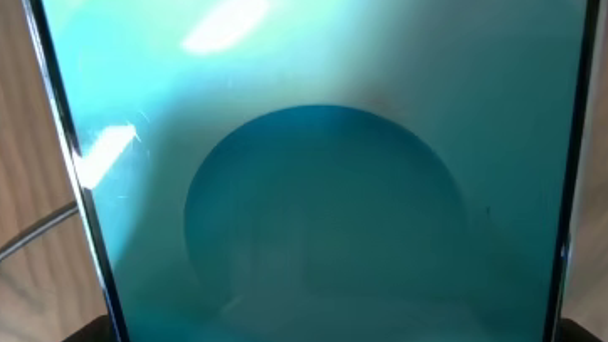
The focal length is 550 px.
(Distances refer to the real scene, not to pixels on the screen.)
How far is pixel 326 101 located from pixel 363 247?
2.3 cm

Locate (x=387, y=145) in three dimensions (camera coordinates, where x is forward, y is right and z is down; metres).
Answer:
(0.074, 0.011, -0.004)

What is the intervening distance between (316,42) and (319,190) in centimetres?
2.1

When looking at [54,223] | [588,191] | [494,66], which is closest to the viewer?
[494,66]

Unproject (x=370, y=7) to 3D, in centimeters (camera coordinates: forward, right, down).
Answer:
(6.7, 0.8, -2.0)

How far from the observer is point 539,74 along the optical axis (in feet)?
0.226

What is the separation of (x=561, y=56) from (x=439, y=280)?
0.036 meters

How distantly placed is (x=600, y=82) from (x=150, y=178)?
28.8 centimetres

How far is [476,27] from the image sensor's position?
0.067m

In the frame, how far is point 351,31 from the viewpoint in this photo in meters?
0.068

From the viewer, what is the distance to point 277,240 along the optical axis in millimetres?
81

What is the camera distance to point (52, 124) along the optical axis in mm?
251

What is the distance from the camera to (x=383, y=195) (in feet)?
0.251

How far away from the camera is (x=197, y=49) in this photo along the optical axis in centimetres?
7.1

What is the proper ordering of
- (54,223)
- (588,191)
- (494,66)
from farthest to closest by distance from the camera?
(588,191) > (54,223) > (494,66)

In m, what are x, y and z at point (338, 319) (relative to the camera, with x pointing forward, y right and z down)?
(0.085, 0.005, 0.023)

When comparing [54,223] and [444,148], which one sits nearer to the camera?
[444,148]

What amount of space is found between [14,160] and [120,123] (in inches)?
8.49

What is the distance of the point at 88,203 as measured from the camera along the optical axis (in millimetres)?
81

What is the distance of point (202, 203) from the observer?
0.079 meters

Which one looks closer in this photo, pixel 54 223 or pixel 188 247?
pixel 188 247

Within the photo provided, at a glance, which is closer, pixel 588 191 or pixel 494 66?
pixel 494 66
